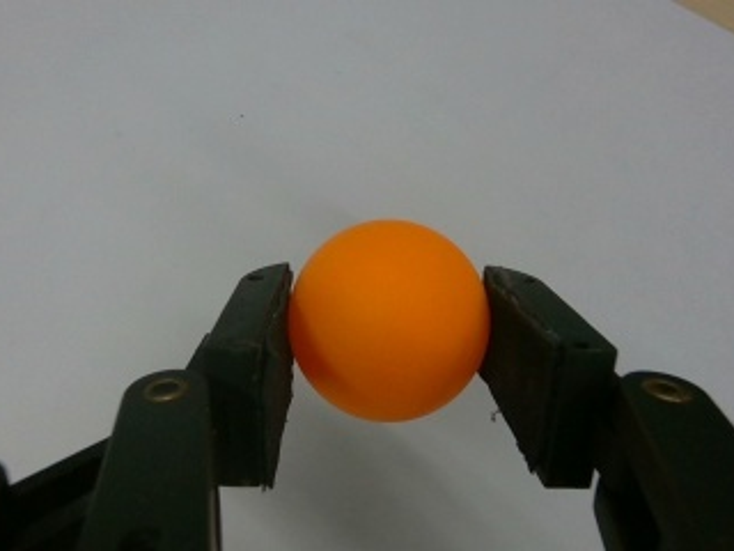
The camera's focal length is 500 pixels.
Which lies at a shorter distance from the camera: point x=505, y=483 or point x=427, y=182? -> Point x=505, y=483
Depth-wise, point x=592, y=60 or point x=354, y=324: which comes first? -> Point x=354, y=324
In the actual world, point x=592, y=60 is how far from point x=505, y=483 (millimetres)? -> Approx. 193 mm
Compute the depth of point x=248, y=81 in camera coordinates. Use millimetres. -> Approx. 201 mm
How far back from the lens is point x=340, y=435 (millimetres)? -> Approx. 152 mm
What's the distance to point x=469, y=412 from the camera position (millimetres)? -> Approx. 161 mm
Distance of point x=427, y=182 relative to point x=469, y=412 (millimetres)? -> Approx. 87 mm
